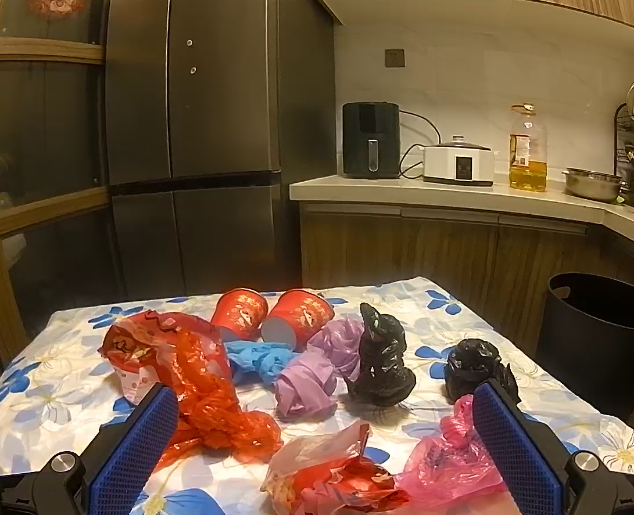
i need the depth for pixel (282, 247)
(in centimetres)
108 cm
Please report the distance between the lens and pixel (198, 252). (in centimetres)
112 cm
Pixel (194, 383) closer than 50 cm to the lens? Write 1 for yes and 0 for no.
1
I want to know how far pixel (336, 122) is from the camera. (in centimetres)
152 cm
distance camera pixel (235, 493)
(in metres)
0.22 m
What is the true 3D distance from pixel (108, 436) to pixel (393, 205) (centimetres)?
101 cm
